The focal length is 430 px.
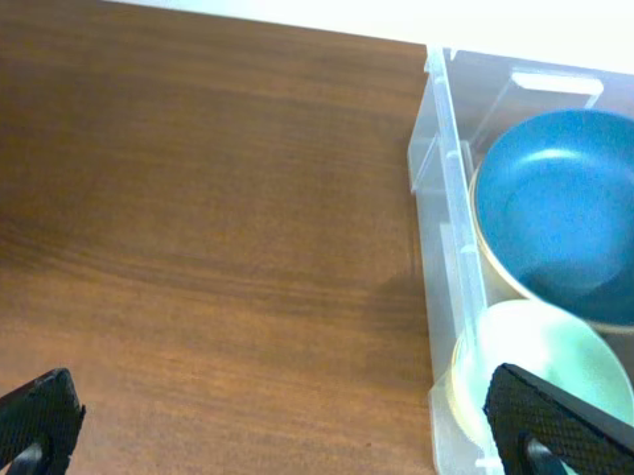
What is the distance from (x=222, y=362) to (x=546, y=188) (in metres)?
0.36

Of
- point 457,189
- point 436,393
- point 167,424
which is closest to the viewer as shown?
point 457,189

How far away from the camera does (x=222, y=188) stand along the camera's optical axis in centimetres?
45.1

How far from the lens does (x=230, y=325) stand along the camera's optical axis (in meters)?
0.38

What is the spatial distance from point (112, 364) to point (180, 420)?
0.07 m

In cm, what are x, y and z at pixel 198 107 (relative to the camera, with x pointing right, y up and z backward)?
(-14.2, 15.6, -50.6)

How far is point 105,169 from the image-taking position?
17.61 inches

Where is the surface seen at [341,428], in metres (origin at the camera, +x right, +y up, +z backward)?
(0.019, -0.154, -0.347)

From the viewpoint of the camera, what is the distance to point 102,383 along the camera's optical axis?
0.34 meters

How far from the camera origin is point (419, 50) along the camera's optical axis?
1.963 feet

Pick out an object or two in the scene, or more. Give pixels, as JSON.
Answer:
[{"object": "container wall", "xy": [440, 264]}]

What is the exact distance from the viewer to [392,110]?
1.755 ft

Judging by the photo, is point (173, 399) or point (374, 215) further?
point (374, 215)

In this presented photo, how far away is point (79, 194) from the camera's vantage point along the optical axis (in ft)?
1.41

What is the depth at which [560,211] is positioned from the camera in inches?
17.28

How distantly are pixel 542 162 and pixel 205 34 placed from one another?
0.45 metres

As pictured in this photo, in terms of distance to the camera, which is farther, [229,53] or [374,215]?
[229,53]

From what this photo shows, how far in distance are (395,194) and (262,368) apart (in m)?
0.23
